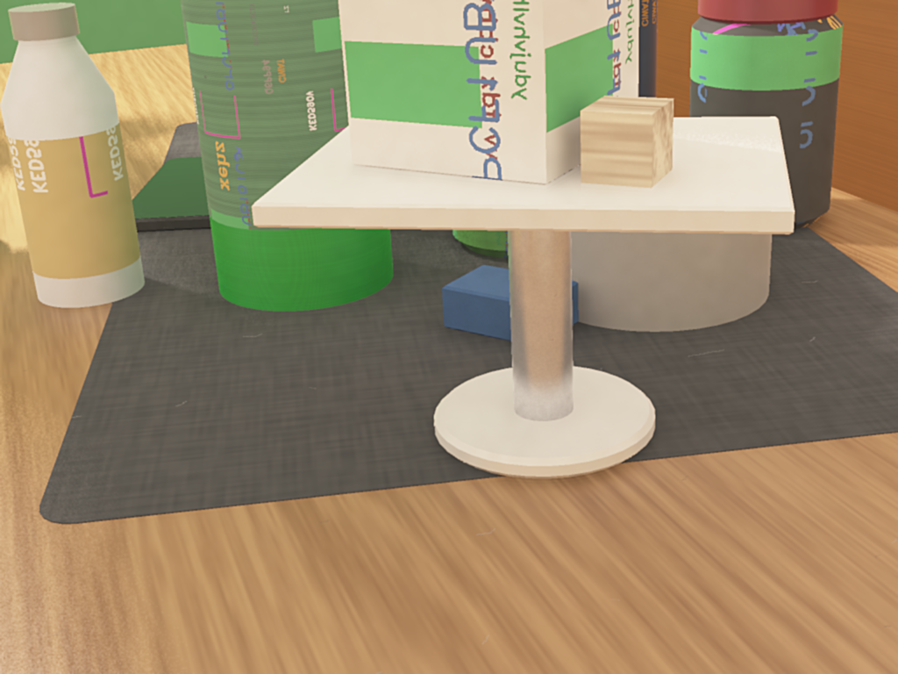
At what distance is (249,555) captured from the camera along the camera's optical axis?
37.8 centimetres

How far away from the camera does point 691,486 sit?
1.321 feet

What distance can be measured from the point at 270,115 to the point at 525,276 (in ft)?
0.585

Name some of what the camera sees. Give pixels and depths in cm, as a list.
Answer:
- block (626, 140): 36.2 cm

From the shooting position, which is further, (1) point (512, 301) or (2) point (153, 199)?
(2) point (153, 199)

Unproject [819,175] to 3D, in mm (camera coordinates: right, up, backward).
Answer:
(194, 85, -632)

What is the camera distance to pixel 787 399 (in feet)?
1.500

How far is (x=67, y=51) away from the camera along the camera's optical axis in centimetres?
56.0

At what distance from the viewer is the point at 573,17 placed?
0.371 meters

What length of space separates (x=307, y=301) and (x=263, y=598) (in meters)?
0.233

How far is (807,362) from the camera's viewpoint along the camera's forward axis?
1.597ft

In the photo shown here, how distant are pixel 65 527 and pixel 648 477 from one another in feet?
0.642

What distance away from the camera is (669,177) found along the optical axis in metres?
0.374

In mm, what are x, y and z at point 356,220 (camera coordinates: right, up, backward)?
(-28, 35, -367)

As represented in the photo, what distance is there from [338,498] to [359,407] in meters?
0.069

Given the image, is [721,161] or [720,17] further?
[720,17]

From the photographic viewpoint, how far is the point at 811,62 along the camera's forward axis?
1.983ft

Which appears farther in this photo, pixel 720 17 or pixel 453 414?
pixel 720 17
